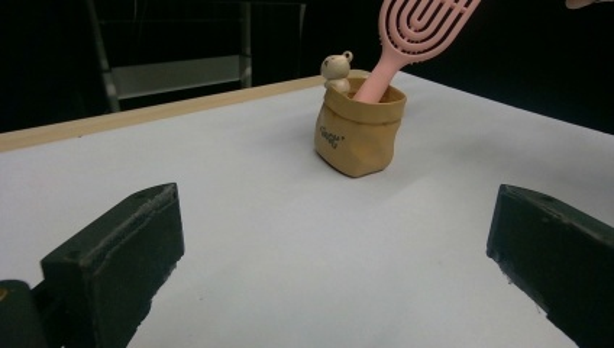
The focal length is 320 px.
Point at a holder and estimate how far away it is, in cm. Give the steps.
Location: (356, 126)
Opposite edges: (317, 117), (395, 137)
Apparent size = √((395 - 317)² + (137 - 117)²) = 81 px
Actual size ≈ 7.7 cm
Depth = focal length · actual size / apparent size = 320 · 7.7 / 81 = 30.4 cm
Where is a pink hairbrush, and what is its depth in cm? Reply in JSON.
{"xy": [407, 35], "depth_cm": 28.1}
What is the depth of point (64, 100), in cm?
114.1
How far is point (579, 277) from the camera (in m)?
0.064
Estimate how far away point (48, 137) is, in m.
0.360
